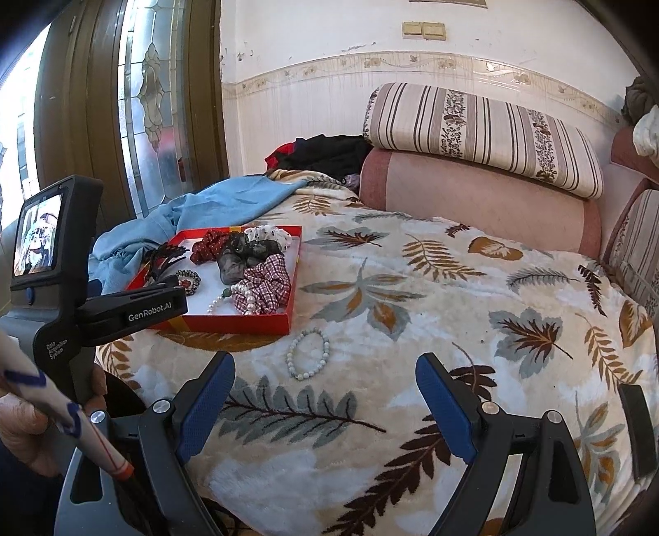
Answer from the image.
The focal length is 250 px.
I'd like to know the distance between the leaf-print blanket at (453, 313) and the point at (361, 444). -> 22.1 cm
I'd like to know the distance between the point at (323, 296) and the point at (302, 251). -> 13.6 cm
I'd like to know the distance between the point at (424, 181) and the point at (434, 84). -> 47.5 cm
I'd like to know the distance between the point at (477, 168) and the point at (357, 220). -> 37.8 cm
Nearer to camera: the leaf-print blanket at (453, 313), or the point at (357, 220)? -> the leaf-print blanket at (453, 313)
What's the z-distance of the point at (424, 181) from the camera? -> 63.2 cm
